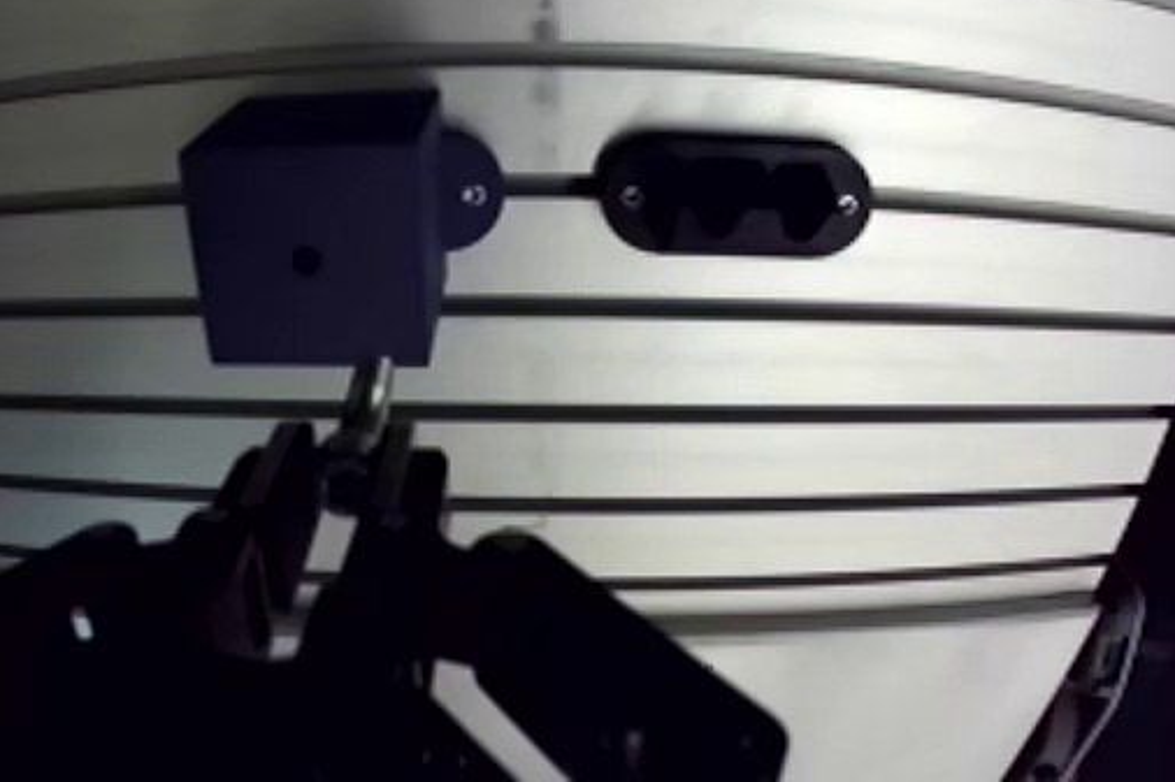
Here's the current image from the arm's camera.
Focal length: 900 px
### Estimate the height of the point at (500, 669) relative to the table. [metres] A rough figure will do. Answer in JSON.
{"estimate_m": 0.23}

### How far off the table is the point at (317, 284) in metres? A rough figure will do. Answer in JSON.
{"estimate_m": 0.07}

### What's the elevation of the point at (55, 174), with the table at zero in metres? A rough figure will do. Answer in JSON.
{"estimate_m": 0.00}

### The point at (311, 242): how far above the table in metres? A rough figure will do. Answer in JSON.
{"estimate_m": 0.07}

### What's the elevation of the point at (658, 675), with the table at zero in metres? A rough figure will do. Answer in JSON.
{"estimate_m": 0.25}

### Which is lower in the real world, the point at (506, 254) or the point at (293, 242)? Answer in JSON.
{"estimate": "point at (506, 254)"}

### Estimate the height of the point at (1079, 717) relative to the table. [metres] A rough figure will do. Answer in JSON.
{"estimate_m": 0.02}

